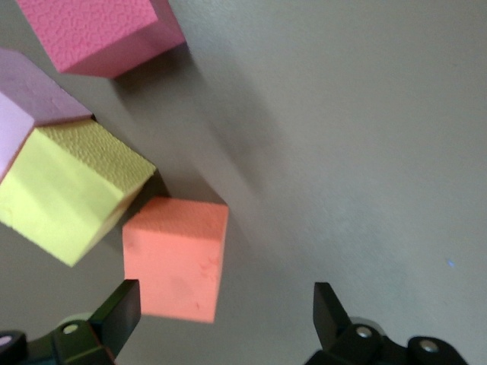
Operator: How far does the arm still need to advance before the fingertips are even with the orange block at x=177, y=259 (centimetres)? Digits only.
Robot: 1.9
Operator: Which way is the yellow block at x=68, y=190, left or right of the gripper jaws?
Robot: left
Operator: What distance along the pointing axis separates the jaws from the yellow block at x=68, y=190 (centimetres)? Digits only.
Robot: 0.9
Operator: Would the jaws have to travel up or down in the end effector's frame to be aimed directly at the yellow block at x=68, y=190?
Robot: up
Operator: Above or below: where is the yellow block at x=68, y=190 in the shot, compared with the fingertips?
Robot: above
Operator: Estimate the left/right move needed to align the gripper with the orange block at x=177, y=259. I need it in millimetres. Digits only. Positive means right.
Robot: -32
